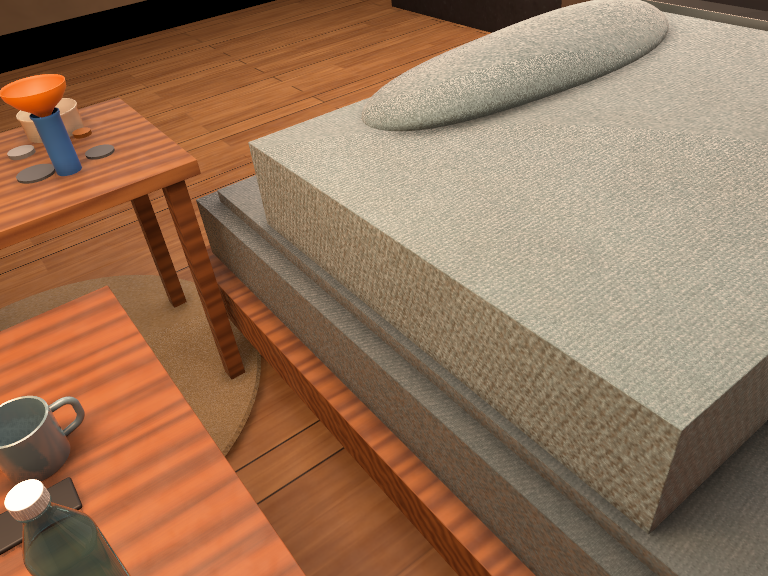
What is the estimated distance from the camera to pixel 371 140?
1506 millimetres

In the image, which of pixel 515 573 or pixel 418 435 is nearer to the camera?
pixel 515 573

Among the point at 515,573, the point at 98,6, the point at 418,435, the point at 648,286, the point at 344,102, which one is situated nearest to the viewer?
the point at 648,286

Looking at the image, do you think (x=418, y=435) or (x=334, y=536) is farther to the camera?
(x=334, y=536)

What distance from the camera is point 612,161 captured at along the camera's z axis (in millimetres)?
1326

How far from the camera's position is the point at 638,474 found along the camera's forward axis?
0.888m

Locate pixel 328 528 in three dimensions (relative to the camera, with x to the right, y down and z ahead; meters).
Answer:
(-0.141, 0.610, 1.600)

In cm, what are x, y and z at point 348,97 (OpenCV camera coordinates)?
(-21.7, -116.3, 385.1)

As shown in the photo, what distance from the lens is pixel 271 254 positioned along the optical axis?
1663 mm

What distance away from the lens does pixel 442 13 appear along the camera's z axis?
490.7 cm

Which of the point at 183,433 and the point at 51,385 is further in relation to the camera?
the point at 51,385

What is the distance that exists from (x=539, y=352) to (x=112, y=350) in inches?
27.54

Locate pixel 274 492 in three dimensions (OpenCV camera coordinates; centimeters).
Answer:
(-29.4, 55.0, 169.7)

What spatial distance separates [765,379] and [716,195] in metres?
0.413

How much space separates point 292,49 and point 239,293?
3.340 m

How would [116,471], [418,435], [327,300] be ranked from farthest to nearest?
[327,300] > [418,435] > [116,471]

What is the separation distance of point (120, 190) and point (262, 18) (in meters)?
4.491

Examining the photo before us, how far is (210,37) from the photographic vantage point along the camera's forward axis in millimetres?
5113

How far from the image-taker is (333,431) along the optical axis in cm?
158.4

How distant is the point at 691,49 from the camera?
1.791m

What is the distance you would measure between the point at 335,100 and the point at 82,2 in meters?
3.722

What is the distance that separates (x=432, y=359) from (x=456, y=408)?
0.110 meters

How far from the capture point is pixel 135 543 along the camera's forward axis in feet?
2.544
